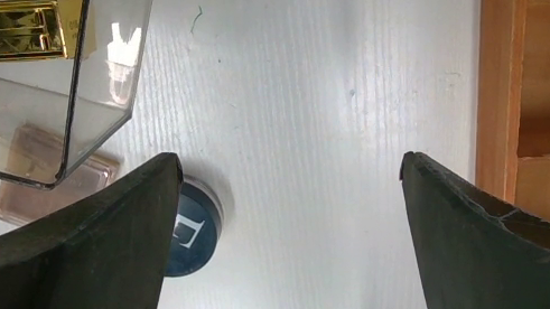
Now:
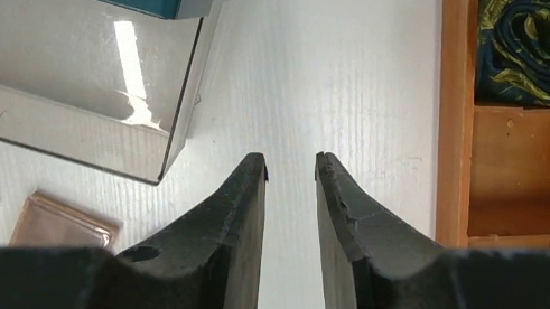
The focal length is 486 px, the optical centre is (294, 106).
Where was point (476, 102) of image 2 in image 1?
out of view
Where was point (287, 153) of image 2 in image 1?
[304, 73]
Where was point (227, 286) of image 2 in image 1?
on the gripper
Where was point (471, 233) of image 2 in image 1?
[521, 153]
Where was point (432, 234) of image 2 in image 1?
[473, 161]
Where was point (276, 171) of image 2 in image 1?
[291, 94]
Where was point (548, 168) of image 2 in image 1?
out of view
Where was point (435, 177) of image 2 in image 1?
[475, 95]
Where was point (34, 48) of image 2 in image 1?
out of view
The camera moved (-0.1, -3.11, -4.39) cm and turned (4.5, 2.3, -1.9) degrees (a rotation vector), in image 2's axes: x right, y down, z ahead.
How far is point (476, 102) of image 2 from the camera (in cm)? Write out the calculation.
Match in image 1: out of view, so can't triangulate
Depth by eye ≈ 29.5 cm
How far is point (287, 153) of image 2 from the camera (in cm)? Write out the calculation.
Match in image 1: (304, 73)
Lens distortion: small
Corrected for the turn = (304, 73) rotated by (-4.5, -2.3, 1.9) degrees = (285, 111)
Shift in y = 111 - 153 = -42 px
Pixels from centre = 111 - 106 = 5 px
Depth = (focal length · move down - pixels from centre · move ahead) / shift = (486 · (-3.11) - 5 · (-4.39)) / (-42) = (-1511.46 - (-21.95)) / (-42) = -1489.51 / (-42) = 35.5 cm
